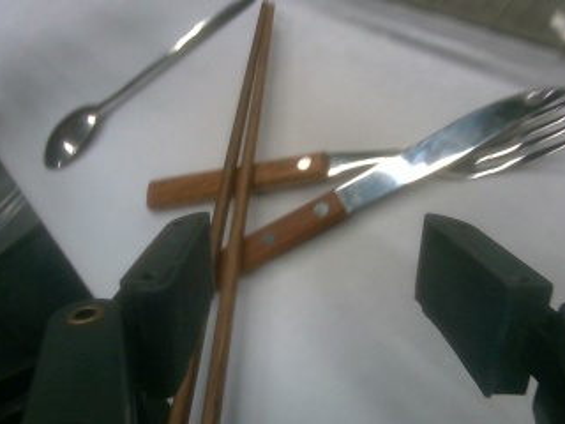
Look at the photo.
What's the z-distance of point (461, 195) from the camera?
Roughly 16.8 centimetres
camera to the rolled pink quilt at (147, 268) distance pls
The camera can't see the rolled pink quilt from here.
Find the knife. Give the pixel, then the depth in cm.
(322, 212), 17.0 centimetres
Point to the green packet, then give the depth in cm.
I don't see any green packet in this image.
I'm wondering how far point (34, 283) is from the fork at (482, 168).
Roughly 29.4 centimetres
